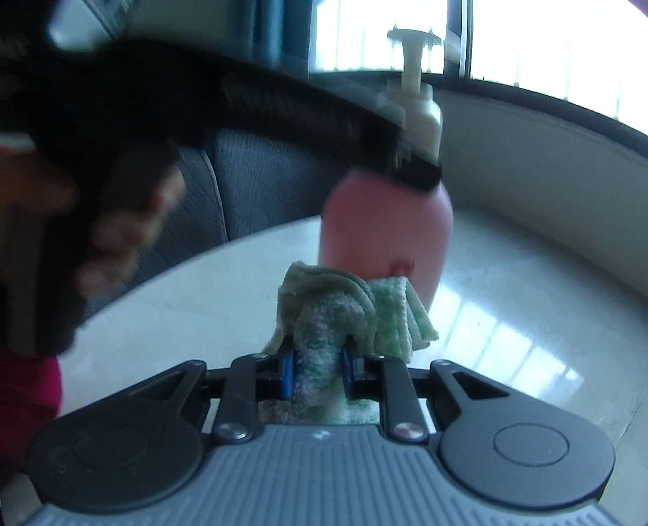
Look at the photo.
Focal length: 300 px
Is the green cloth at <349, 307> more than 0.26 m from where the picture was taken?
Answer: No.
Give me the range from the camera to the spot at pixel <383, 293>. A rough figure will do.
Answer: Approx. 0.13 m.
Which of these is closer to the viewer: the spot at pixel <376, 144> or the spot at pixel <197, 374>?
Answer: The spot at pixel <197, 374>.
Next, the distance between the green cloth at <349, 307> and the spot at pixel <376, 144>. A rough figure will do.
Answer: Approx. 0.07 m.
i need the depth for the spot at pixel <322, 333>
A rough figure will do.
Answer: Approx. 0.12 m.
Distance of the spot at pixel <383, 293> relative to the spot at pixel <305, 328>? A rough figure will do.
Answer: Approx. 0.04 m.
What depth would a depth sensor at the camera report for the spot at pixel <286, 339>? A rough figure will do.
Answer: Approx. 0.13 m.
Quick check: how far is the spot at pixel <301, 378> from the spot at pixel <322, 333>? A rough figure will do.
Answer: Approx. 0.02 m.
